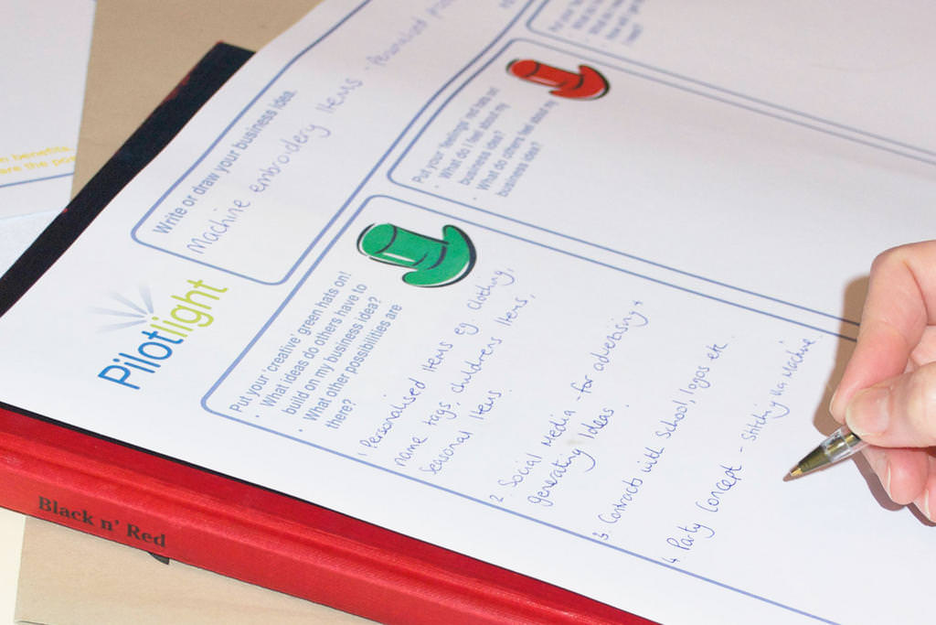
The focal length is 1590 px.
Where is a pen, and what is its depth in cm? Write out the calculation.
Position in the image: (828, 452)
Edge pixels: (787, 475), (857, 436)
Size in pixels = √((857 − 787)² + (475 − 436)²) = 80 px
Physical size ≈ 2.3 cm
Depth = focal length × physical size / size in pixels = 1590 × 2.3 / 80 = 45.7 cm
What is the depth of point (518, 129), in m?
0.57
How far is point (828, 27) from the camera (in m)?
0.63
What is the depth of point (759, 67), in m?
0.61
